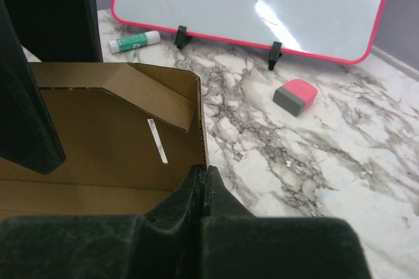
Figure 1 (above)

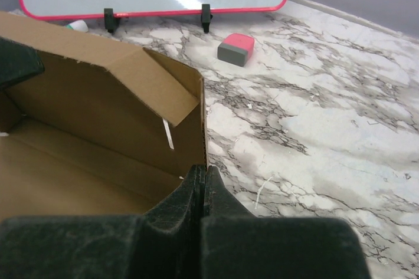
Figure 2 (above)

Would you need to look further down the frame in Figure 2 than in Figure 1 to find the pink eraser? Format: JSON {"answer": "no"}
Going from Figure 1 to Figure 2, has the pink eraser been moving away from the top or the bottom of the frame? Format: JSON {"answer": "the bottom"}
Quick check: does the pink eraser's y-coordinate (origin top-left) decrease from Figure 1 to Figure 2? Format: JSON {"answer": "yes"}
